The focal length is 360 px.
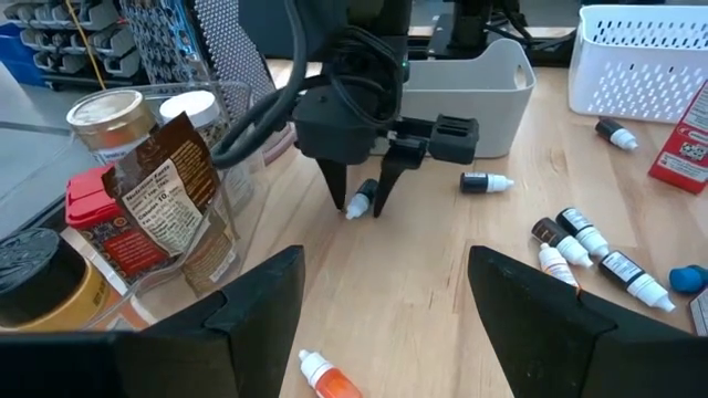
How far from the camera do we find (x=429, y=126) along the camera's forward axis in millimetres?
264

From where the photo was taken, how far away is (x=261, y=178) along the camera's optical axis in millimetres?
357

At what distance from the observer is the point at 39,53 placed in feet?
8.679

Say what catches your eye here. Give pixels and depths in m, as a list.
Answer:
- grey plastic bin [470, 93]: 0.310 m
- orange-bodied dropper bottle [330, 379]: 0.210 m

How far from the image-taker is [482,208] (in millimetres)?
327

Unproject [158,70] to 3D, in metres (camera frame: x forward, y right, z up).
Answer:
(0.363, -0.203, 0.135)

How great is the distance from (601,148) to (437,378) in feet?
1.015

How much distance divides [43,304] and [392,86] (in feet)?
0.726

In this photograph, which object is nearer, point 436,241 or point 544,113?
point 436,241

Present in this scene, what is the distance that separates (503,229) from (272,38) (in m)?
0.235

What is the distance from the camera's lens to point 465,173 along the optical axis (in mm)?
339

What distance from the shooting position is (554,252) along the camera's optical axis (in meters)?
0.266

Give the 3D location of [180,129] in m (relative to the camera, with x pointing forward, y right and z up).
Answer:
(0.220, -0.109, 0.045)

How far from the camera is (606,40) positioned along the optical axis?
1.559ft

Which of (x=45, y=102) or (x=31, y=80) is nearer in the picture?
(x=45, y=102)

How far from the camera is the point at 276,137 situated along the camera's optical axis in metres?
0.424

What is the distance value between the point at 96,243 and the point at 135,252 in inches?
0.93

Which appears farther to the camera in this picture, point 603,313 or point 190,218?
point 190,218
